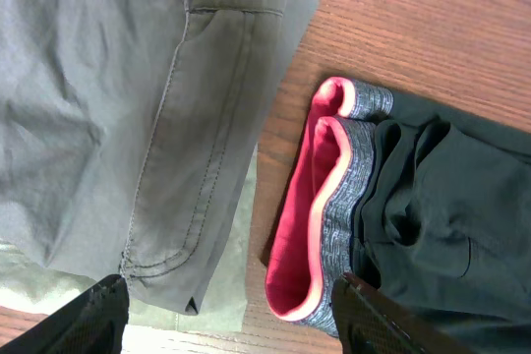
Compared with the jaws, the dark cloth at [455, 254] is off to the right.
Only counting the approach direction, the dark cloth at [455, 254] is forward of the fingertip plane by 0.12 m.
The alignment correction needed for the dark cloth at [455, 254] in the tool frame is 0.17 m to the right and 0.09 m down.
